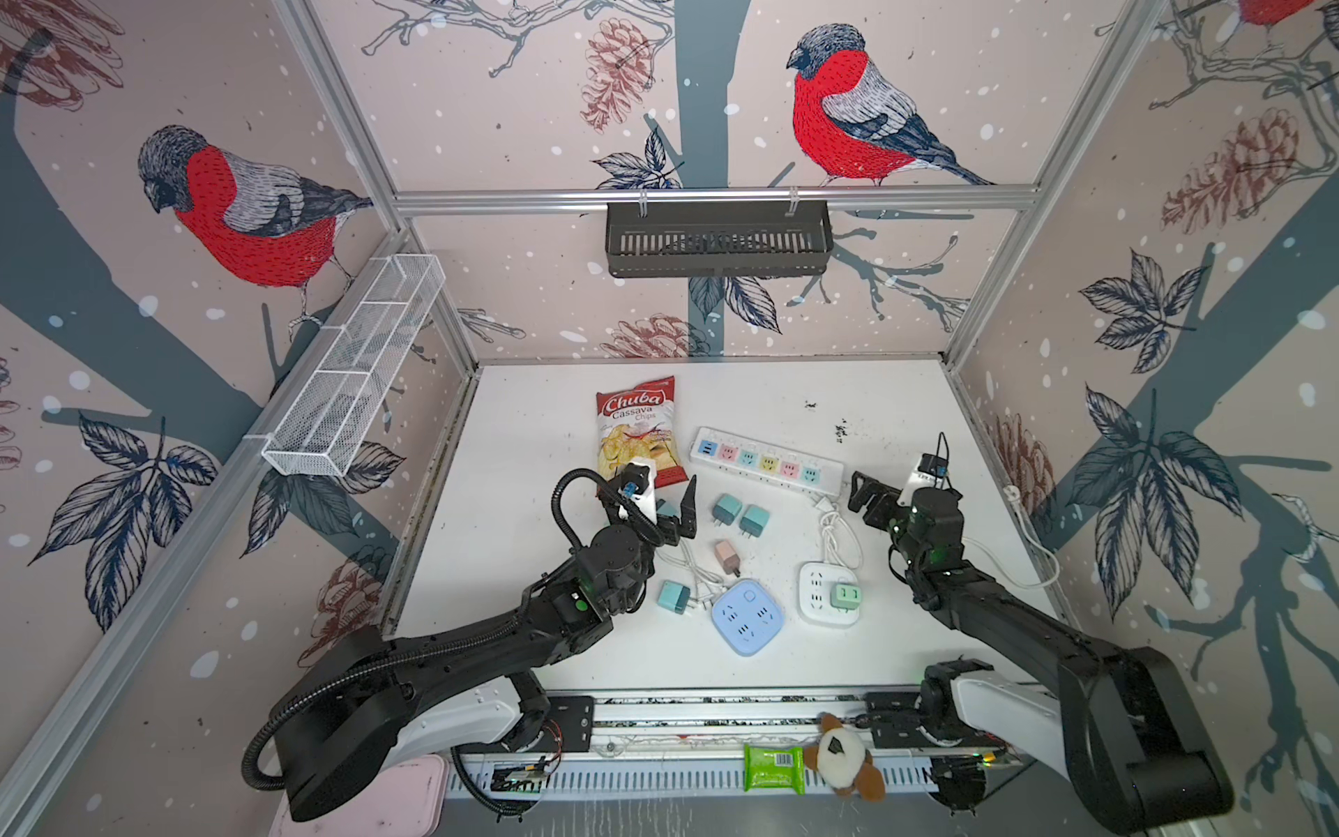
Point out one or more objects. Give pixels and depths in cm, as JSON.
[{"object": "white coiled cable", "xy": [706, 583], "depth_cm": 85.8}, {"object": "white power cable", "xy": [1013, 492], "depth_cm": 102.0}]
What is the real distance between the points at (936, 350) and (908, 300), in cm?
19.1
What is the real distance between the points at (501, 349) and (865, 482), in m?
0.906
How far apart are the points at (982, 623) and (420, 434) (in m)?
1.130
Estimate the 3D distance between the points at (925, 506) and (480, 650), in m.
0.563
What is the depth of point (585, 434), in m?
1.094
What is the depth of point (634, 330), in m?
1.221
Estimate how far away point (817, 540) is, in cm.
93.5
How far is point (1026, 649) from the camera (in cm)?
51.7
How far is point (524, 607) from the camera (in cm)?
57.0
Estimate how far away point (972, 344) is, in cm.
120.1
